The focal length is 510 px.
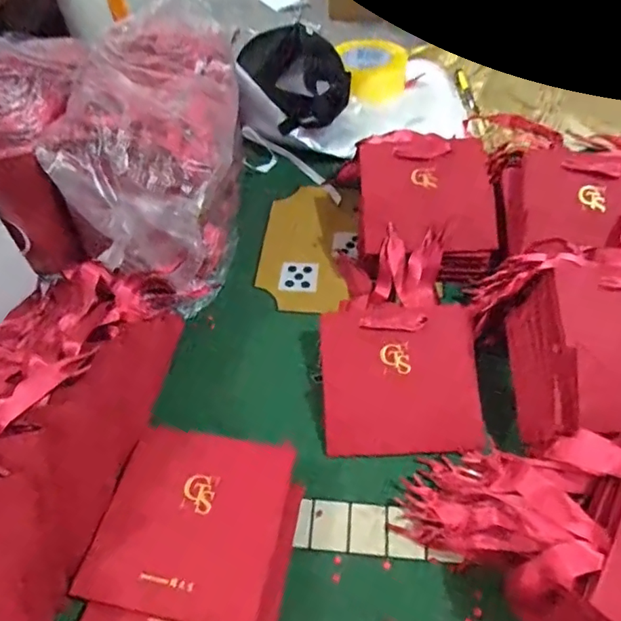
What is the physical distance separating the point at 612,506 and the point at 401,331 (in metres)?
0.226

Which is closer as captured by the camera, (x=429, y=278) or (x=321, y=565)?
(x=321, y=565)

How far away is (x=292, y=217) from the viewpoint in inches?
25.63

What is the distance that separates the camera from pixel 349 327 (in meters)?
0.504

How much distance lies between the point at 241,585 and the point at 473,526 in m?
0.176

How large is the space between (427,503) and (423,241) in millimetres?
262

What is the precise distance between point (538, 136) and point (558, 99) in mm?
141

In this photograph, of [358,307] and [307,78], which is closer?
[358,307]

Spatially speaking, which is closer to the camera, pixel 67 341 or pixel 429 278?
pixel 67 341

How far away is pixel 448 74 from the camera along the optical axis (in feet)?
2.760

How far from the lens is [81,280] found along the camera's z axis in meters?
0.522

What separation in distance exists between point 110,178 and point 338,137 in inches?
13.87

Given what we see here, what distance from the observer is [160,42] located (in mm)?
563

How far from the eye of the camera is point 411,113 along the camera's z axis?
0.784m

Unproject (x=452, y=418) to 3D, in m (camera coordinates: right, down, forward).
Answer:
(0.130, 0.099, 0.468)

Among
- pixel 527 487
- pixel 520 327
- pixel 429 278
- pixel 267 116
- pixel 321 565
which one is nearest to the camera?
pixel 527 487

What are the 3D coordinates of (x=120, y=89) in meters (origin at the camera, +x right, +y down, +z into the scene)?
(-0.186, -0.217, 0.502)

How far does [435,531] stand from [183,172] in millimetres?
374

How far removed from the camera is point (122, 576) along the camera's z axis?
384 millimetres

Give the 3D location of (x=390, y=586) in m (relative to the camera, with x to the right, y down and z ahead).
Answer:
(0.062, 0.213, 0.395)

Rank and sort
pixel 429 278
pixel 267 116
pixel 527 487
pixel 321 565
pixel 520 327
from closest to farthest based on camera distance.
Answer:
pixel 527 487 → pixel 321 565 → pixel 520 327 → pixel 429 278 → pixel 267 116

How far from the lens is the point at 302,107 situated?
0.734m

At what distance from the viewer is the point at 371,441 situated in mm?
467
